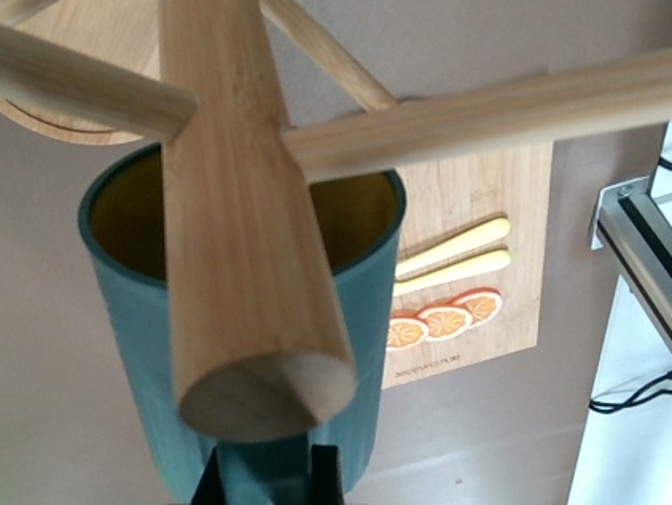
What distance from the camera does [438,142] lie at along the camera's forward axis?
0.308 feet

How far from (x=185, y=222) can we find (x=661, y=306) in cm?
45.8

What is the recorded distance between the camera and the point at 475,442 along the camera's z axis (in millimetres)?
880

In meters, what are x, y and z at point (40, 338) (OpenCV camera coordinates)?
(-0.252, 0.073, 0.513)

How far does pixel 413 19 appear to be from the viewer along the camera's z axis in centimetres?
37.0

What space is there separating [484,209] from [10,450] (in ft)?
1.796

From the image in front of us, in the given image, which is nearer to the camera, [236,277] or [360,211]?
[236,277]

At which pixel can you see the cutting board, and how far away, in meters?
(484,271), 0.540 meters

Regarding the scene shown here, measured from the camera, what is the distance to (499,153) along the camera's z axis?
0.443 metres

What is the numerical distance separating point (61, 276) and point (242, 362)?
437 millimetres

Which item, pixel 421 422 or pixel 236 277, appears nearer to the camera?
pixel 236 277

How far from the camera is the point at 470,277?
1.790ft

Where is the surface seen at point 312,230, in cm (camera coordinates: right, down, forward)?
(-0.4, -0.3, 9.3)

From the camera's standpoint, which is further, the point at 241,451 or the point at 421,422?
the point at 421,422

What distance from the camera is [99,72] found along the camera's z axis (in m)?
0.093

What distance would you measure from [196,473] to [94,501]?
28.79 inches

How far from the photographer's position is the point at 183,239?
9.0cm

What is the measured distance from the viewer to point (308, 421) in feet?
0.284
